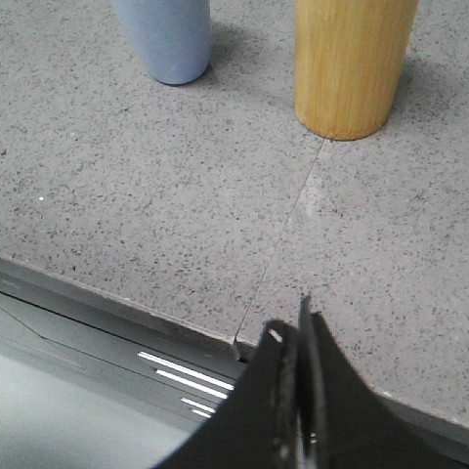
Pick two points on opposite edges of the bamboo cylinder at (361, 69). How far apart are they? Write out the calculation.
Real size ~ 7.5 cm
Opposite edges: (295, 69), (400, 69)
Size in the image = 400 - 295 = 105 px
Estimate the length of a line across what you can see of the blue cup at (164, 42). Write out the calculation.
Real size ~ 6.2 cm
Opposite edges: (131, 42), (210, 42)
Size in the image = 210 - 131 = 79 px
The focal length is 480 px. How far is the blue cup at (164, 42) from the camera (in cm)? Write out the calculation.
Depth = focal length * real size / size in the image = 480 * 6.2 / 79 = 37.7 cm
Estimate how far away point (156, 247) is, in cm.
33.4
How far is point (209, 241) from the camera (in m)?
0.336
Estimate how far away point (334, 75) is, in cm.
33.1
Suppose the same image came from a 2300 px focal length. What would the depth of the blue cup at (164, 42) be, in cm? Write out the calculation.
Depth = focal length * real size / size in the image = 2300 * 6.2 / 79 = 180.5 cm
